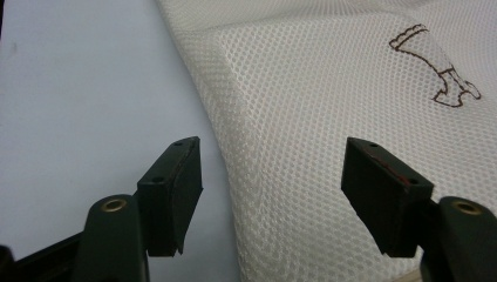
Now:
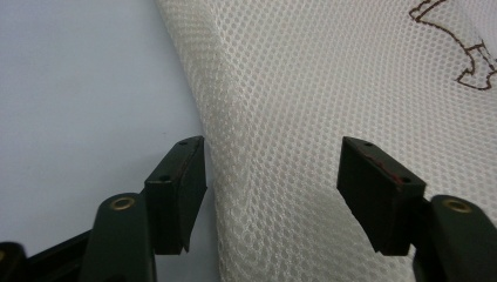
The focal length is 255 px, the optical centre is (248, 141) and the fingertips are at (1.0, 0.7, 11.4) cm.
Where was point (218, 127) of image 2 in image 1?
[233, 143]
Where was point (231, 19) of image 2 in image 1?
[239, 53]
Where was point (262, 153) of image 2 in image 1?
[270, 165]
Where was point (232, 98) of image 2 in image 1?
[245, 118]
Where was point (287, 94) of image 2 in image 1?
[289, 114]
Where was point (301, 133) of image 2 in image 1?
[302, 147]
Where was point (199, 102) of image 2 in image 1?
[215, 123]
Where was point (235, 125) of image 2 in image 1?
[247, 140]
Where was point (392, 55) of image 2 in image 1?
[376, 79]
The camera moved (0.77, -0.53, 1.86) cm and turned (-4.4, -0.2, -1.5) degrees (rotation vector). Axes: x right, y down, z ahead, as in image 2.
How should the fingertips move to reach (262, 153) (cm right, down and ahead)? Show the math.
Match in image 1: (270, 165)
Lens distortion: small
Without the rotation = (270, 165) rotated by (4.4, 0.2, 1.5) degrees = (270, 146)
Parallax in x = 270 − 262 = 8 px, too small to triangulate
Depth ≈ 10.8 cm
Right of the camera = (x − centre x) × depth / focal length = (262 − 248) × 10.8 / 255 = 0.6 cm
Down from the camera = (y − centre y) × depth / focal length = (153 − 141) × 10.8 / 255 = 0.5 cm
From the fingertips = (right, down, depth) − fingertips = (0.6, 0.5, 10.8) − (1.0, 0.7, 11.4) = (-0.4, -0.2, -0.6) cm
Between the fingers? yes
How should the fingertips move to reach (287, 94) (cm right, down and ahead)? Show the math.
Match in image 1: (289, 114)
Lens distortion: small
Without the rotation = (289, 114) rotated by (4.4, 0.2, 1.5) degrees = (291, 95)
Parallax in x = 291 − 287 = 4 px, too small to triangulate
Depth ≈ 14.6 cm
Right of the camera = (x − centre x) × depth / focal length = (287 − 248) × 14.6 / 255 = 2.2 cm
Down from the camera = (y − centre y) × depth / focal length = (94 − 141) × 14.6 / 255 = -2.7 cm
From the fingertips = (right, down, depth) − fingertips = (2.2, -2.7, 14.6) − (1.0, 0.7, 11.4) = (1.2, -3.4, 3.2) cm
Between the fingers? no
